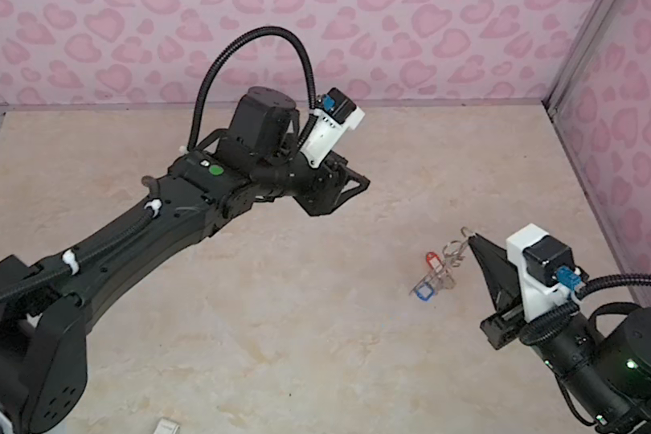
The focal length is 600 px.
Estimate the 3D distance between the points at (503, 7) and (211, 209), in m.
0.778
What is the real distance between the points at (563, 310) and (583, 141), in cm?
79.8
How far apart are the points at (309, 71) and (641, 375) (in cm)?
41.7
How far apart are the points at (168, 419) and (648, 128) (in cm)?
90.0
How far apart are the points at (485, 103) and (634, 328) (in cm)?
83.9
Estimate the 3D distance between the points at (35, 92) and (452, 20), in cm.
82.8
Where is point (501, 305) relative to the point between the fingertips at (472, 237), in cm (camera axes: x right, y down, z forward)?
1.3, 6.3, -4.3
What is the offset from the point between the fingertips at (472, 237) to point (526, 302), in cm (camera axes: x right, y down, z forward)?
0.9, 4.6, -10.1
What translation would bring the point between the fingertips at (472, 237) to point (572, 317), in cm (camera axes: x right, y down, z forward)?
5.5, 6.1, -9.5
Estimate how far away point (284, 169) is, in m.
0.706
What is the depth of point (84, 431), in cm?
83.6
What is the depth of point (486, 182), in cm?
110.9
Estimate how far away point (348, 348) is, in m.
0.912
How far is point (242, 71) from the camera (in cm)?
120.1
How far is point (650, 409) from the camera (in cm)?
48.1
